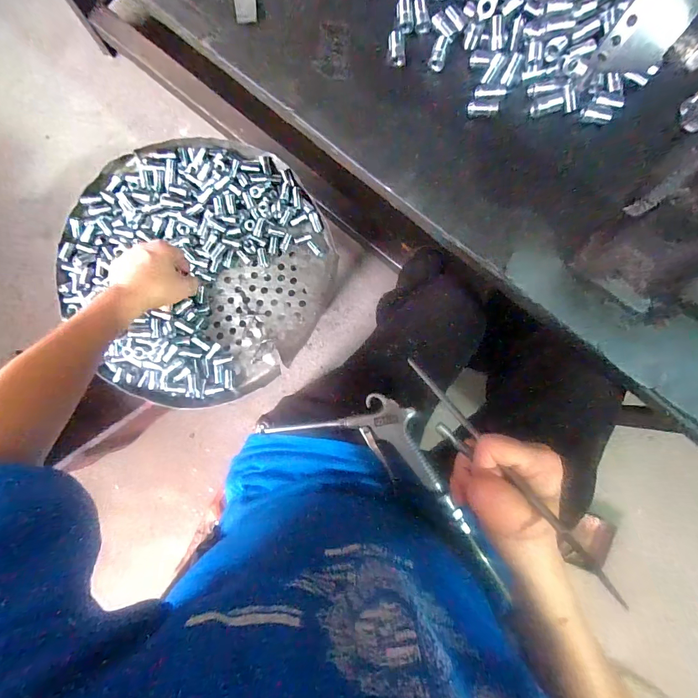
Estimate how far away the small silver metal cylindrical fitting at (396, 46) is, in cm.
37.2
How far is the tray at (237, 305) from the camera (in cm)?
55.2
